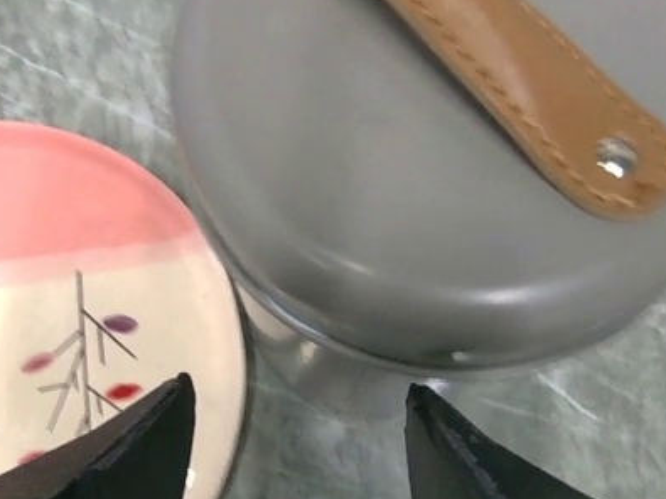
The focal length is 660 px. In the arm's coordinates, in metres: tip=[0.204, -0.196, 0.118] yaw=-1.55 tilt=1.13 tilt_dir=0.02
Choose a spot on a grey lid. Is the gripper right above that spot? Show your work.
Grey lid: at (363, 196)
Spot straight below the gripper: (309, 435)
Error right in the picture ≈ 0.011 m
Error up in the picture ≈ 0.024 m
Picture right, in the arm's axes = (cos(yaw), sin(yaw)) = (cos(-1.55), sin(-1.55)) = (0.021, -1.000)
Picture up, in the arm's axes = (-sin(yaw), cos(yaw)) = (1.000, 0.021)
Move = error right * picture right + error up * picture up = 0.011 * (0.021, -1.000) + 0.024 * (1.000, 0.021) = (0.024, -0.010) m
Goal = tip + move = (0.204, -0.196) + (0.024, -0.010) = (0.228, -0.206) m
Distance to move = sqrt(0.024^2 + (-0.010)^2) = 0.026 m
Lined up (within 0.02 m)? 0.026 >= 0.02, so no
